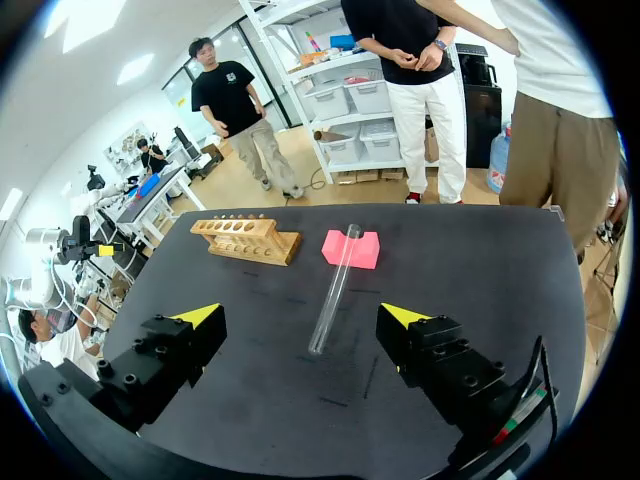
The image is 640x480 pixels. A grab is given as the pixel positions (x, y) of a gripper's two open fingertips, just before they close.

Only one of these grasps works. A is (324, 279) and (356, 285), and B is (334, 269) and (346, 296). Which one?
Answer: A

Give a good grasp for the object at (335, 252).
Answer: [[328, 280], [352, 285]]

